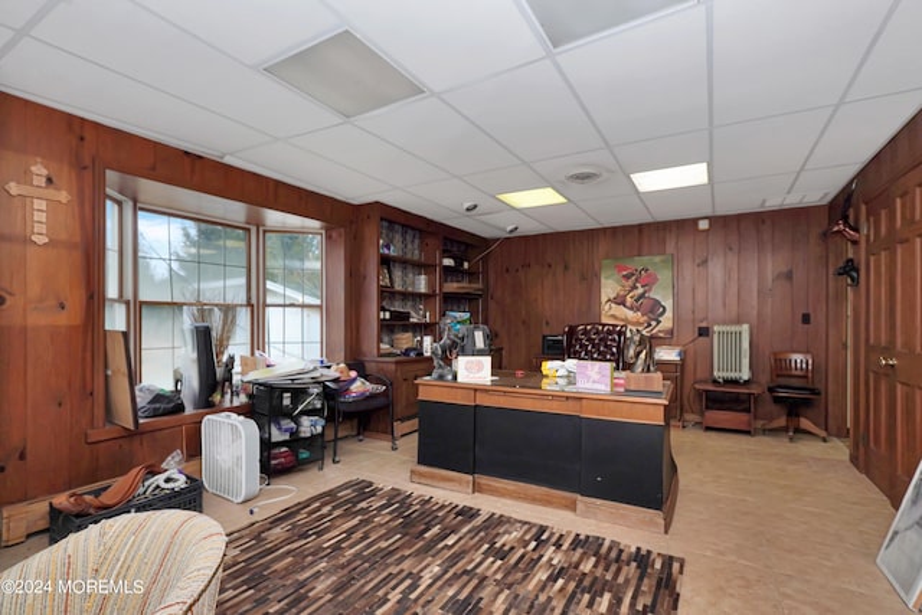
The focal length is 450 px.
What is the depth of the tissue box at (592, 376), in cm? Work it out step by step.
Endpoints: (575, 376), (613, 376)
Actual size: about 25.6 cm
Size in the image = 613 - 575 = 38 px
Distance = focal length * actual size / size in the image = 450 * 25.6 / 38 = 303.2 cm
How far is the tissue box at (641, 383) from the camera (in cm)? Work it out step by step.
Endpoints: (624, 382), (663, 382)
Actual size: about 24.6 cm
Size in the image = 663 - 624 = 39 px
Distance = focal length * actual size / size in the image = 450 * 24.6 / 39 = 283.8 cm
